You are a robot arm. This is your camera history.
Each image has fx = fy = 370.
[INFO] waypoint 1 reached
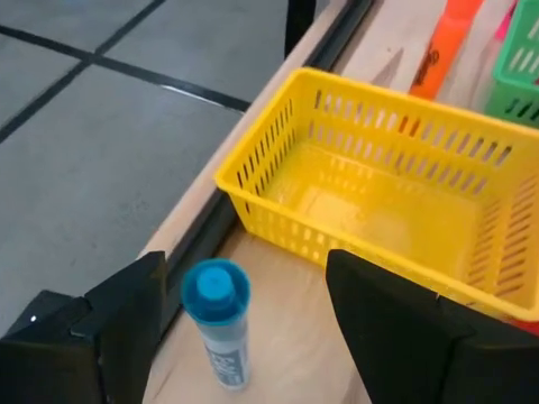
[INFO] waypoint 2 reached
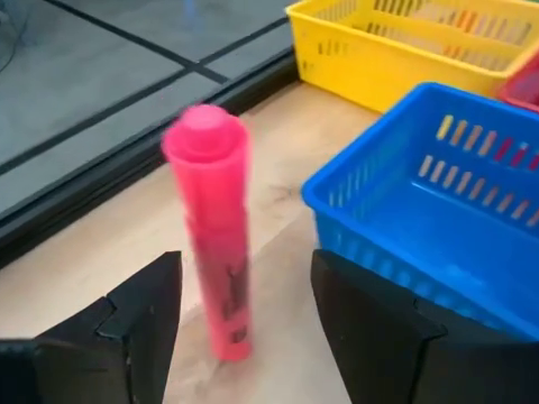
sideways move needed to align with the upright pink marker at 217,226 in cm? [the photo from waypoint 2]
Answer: 1.0 cm left
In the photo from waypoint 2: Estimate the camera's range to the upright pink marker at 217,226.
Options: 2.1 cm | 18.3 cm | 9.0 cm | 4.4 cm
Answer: 9.0 cm
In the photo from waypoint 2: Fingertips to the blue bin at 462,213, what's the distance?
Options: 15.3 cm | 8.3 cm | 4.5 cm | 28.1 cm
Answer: 15.3 cm
